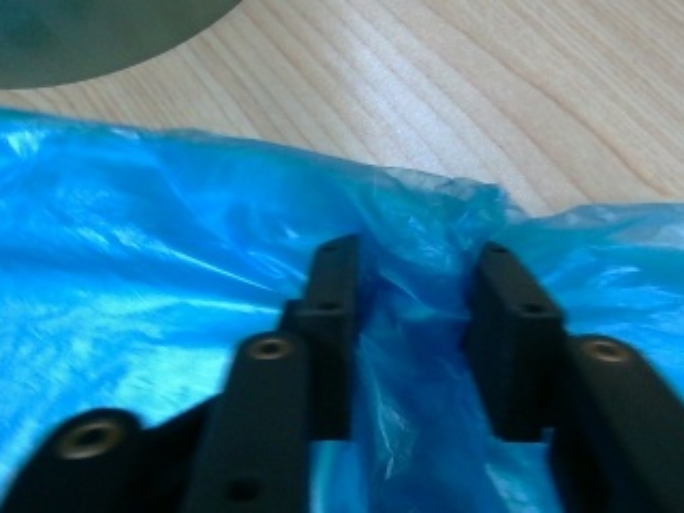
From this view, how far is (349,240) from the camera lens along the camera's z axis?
0.10 m

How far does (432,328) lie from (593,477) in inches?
1.56

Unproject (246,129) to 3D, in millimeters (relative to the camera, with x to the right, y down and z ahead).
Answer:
(-26, -35, 130)

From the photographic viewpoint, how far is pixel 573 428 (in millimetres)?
65

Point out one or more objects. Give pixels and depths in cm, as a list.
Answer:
- bag (101,268): 10.0 cm

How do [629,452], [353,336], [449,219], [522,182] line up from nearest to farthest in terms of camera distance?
1. [629,452]
2. [353,336]
3. [449,219]
4. [522,182]

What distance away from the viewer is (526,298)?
75 mm

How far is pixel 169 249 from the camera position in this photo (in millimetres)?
101

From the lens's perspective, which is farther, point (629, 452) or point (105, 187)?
point (105, 187)

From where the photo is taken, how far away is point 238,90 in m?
0.13

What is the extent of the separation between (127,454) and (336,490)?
4.5cm

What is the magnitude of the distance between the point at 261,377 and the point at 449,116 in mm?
94

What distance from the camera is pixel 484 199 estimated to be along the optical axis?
10.7 centimetres

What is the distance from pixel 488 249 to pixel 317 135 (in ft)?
0.20

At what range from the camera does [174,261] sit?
100 mm

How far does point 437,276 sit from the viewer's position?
9.6cm

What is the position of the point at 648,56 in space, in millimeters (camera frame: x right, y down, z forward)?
(90, -59, 131)
